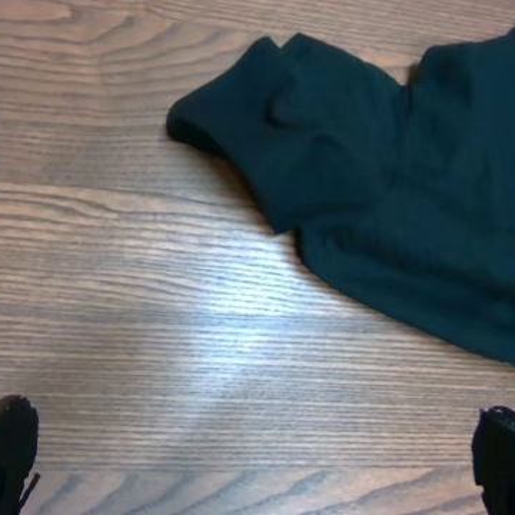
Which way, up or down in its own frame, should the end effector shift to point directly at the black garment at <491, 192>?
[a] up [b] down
b
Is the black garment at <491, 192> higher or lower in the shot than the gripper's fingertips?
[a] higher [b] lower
a
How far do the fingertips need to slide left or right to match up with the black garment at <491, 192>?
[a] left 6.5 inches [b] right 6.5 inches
b
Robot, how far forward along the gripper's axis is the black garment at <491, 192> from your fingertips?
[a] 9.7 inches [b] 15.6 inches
a
